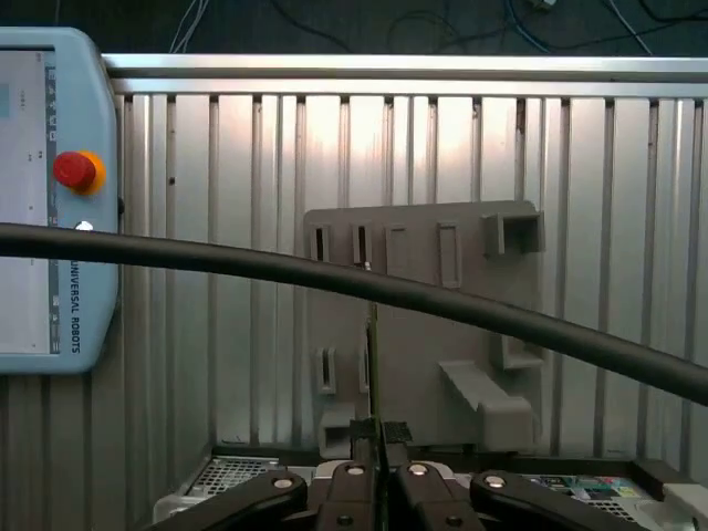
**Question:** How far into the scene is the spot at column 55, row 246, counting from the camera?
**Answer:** 0.092 m.

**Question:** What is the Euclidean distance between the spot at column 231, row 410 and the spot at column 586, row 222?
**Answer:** 0.367 m.

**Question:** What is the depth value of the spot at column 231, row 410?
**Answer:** 0.403 m.

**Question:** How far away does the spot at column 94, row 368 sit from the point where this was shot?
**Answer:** 0.404 m.

